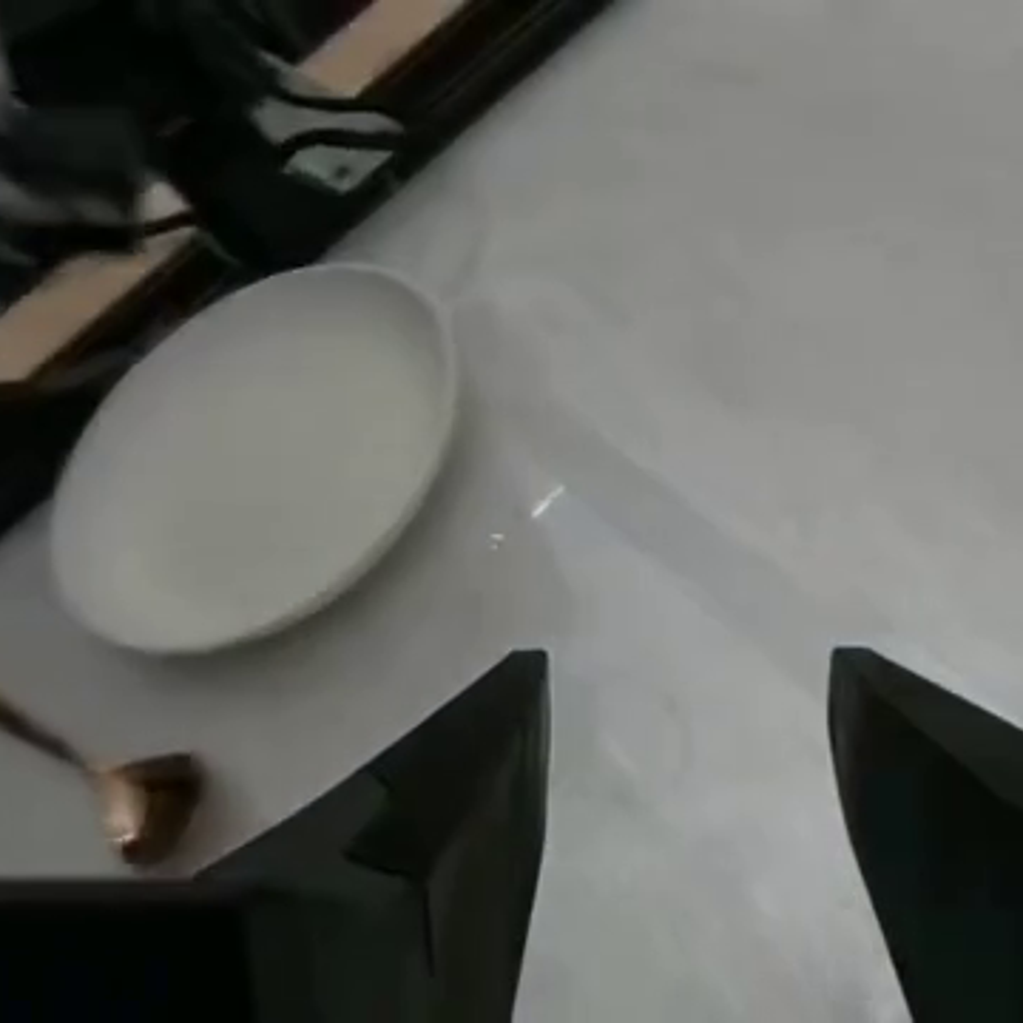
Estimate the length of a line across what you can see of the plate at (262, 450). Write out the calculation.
Real span ≈ 19.2 cm
Edge pixels: (90, 629), (424, 295)
Apparent span = √((424 - 90)² + (629 - 295)²) = 472 px
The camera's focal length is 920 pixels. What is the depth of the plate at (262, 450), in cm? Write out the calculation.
Depth = focal length × real span / apparent span = 920 × 19.2 / 472 = 37.4 cm
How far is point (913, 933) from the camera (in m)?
0.08
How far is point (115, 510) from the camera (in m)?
0.41
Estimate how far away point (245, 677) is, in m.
0.36
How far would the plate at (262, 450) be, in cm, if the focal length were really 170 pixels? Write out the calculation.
Depth = focal length × real span / apparent span = 170 × 19.2 / 472 = 6.9 cm
